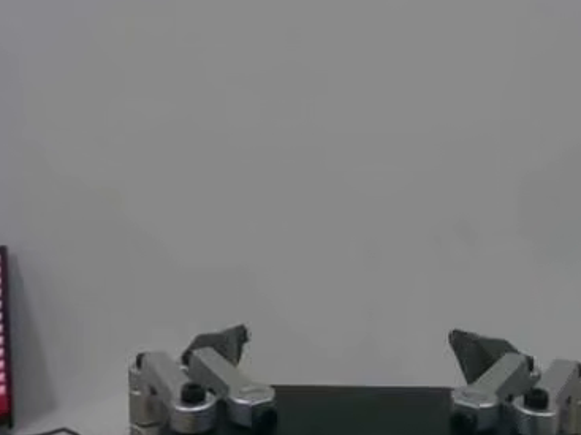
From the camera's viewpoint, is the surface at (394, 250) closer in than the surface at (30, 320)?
Yes.
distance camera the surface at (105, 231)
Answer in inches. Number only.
30.0
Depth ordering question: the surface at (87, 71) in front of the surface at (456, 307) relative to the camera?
No.
